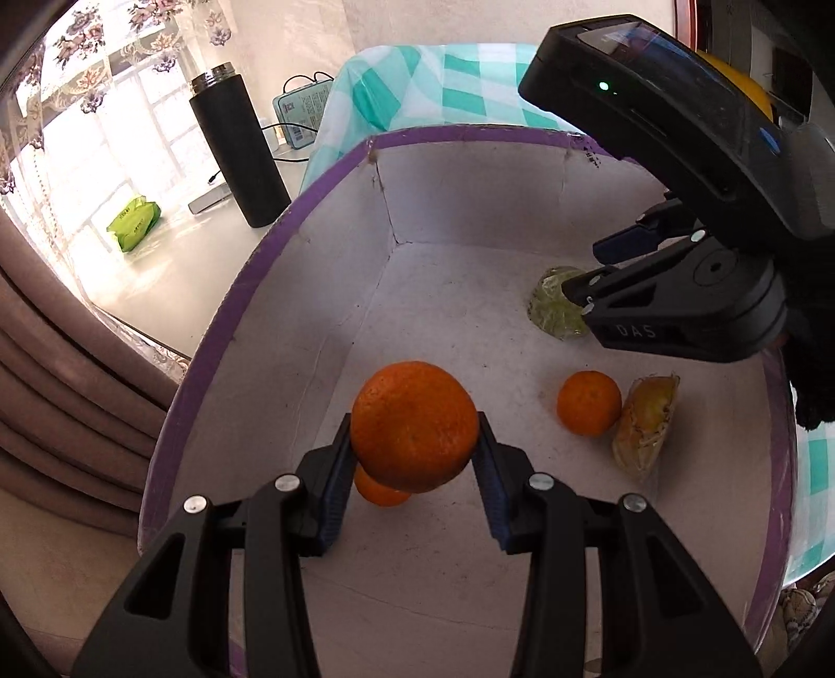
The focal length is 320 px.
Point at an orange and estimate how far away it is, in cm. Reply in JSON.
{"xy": [415, 418], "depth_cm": 9.3}
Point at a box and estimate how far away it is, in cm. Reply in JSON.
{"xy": [313, 313], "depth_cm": 20.7}
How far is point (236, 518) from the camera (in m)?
0.06
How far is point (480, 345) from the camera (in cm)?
23.4
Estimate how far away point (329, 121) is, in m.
0.21
